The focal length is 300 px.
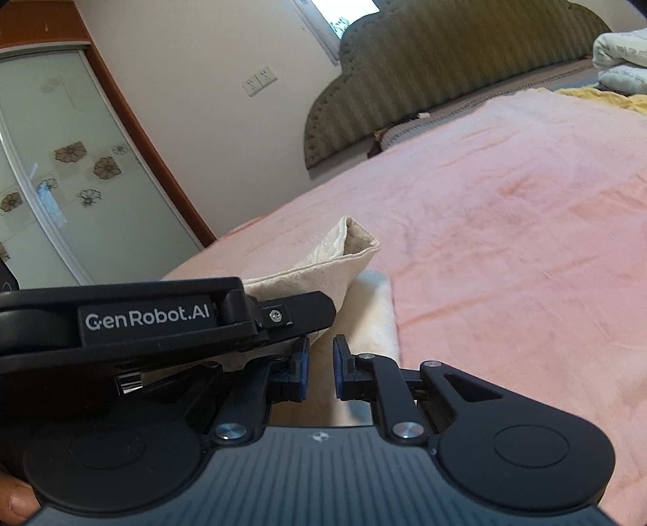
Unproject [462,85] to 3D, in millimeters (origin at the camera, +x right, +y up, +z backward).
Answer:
(659, 881, -1105)

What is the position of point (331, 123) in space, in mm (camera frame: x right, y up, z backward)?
(47, 710, -1304)

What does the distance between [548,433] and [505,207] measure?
28.2 cm

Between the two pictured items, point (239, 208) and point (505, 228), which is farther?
point (239, 208)

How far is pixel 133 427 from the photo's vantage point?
0.171ft

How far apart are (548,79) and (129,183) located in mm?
2215

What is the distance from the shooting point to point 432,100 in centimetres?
116.9

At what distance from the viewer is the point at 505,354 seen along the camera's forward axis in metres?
0.15

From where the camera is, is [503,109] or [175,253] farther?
[175,253]

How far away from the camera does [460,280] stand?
224mm

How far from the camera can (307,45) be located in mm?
1151

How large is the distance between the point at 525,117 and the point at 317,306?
1.888 feet

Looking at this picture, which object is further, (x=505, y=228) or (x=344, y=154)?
(x=344, y=154)

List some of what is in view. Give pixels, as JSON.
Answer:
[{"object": "pants", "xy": [348, 259]}]

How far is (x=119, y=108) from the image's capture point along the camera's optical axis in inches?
52.37

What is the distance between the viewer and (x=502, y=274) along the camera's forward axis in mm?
201

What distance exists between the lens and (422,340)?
0.20 m

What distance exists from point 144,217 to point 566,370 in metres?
1.71
